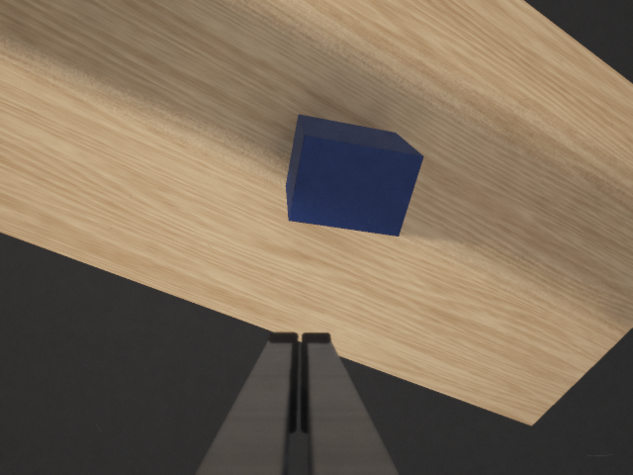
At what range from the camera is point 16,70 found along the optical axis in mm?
227

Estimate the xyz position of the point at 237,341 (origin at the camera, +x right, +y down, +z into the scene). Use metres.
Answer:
(-0.061, 0.081, 0.324)

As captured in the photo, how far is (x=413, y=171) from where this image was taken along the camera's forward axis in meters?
0.215

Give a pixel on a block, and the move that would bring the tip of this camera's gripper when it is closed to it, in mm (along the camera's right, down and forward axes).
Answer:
(350,176), offset (22, -61, 102)

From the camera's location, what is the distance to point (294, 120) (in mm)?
253

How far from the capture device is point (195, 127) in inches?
9.80

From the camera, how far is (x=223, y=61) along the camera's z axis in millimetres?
235

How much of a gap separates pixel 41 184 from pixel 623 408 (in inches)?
20.79

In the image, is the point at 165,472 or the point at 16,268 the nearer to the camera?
the point at 16,268

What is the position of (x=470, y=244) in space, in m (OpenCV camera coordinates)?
(0.112, 0.005, 0.304)

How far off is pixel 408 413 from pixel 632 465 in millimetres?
279

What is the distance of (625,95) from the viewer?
0.869ft

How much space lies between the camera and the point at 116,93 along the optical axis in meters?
0.237

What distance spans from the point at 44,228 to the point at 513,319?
351mm

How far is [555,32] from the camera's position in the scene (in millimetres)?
244

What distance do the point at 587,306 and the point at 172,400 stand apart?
349mm

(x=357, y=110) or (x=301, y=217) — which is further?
(x=357, y=110)

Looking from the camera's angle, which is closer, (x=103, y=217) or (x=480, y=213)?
(x=103, y=217)
